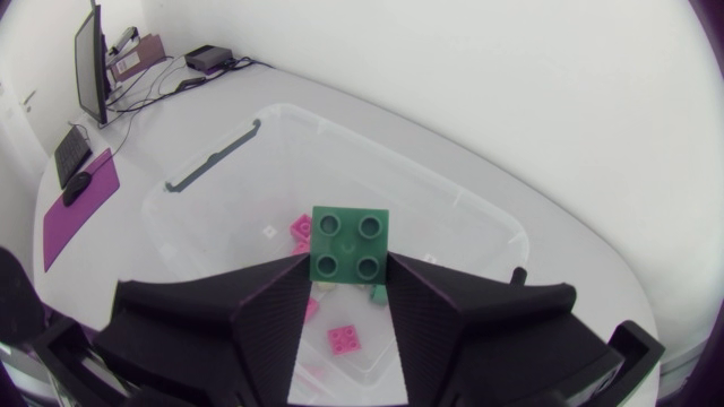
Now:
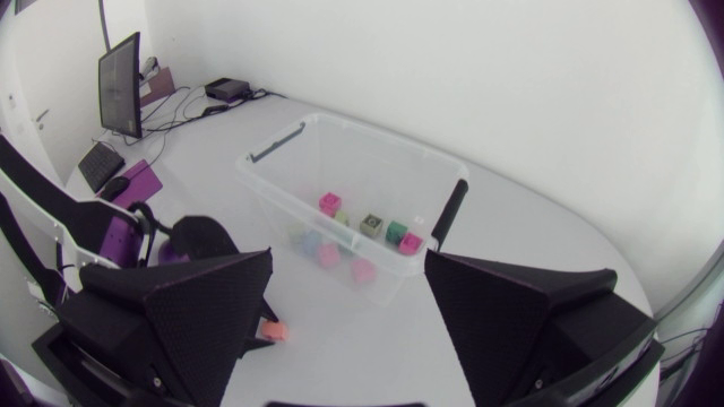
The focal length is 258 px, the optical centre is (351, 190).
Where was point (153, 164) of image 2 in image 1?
[115, 155]
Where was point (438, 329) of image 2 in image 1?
out of view
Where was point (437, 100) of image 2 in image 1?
[464, 82]
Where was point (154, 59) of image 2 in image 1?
[133, 29]
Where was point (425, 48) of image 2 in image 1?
[454, 10]
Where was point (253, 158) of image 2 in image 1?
[173, 188]
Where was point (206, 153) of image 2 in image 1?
[169, 141]
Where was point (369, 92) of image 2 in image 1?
[373, 63]
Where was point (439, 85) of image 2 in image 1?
[469, 62]
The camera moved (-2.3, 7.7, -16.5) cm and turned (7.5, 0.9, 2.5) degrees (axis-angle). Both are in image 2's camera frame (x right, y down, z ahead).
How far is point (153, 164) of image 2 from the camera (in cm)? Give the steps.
In image 1: (115, 155)
Lens distortion: too large to triangulate
Depth by eye: about 64.1 cm
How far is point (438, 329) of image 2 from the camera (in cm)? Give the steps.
In image 1: out of view, so can't triangulate
Depth by eye: about 32.8 cm
